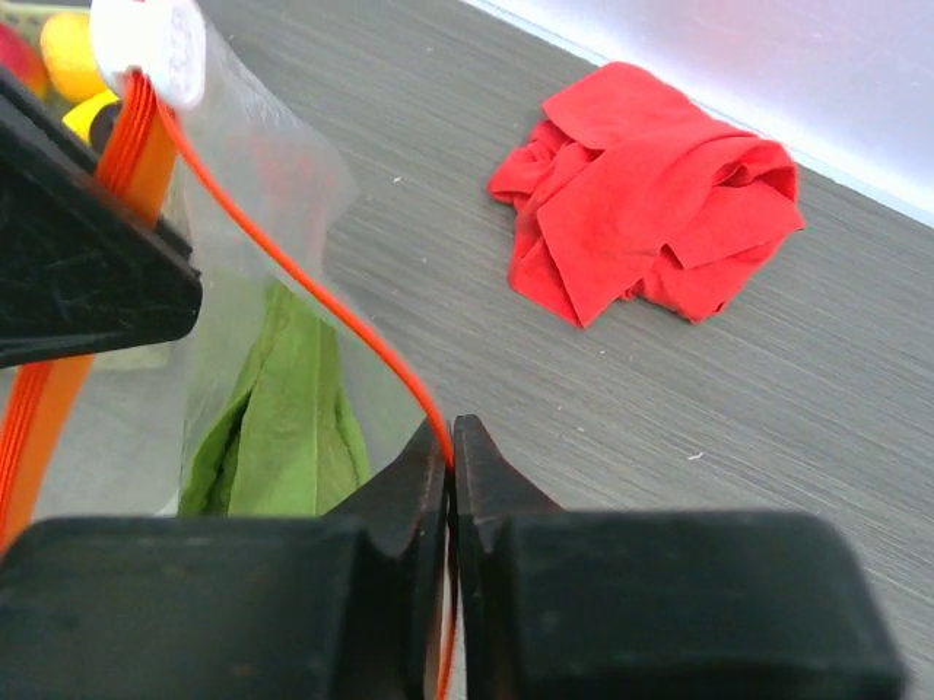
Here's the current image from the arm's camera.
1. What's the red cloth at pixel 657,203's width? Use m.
About 0.199 meters across.
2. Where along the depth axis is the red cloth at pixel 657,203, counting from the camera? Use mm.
Close to 385 millimeters.
